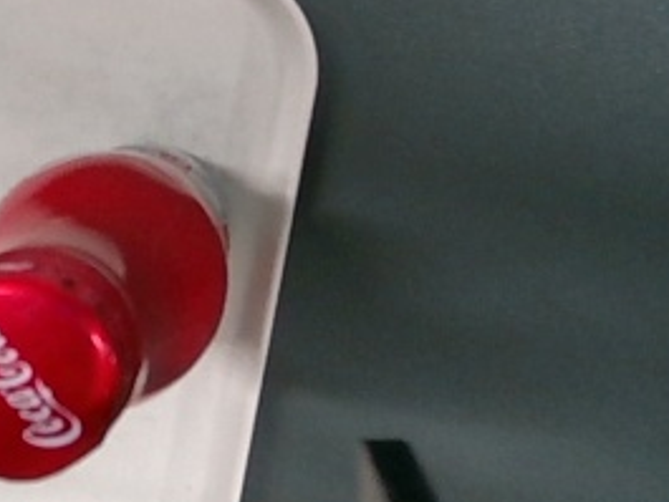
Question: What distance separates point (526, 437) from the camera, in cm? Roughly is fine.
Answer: 33

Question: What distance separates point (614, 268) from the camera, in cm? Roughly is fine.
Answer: 32

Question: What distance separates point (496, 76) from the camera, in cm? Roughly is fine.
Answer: 31

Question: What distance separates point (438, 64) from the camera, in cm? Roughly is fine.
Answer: 31

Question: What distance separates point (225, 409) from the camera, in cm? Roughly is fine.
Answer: 31

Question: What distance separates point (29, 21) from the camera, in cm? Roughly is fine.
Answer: 29

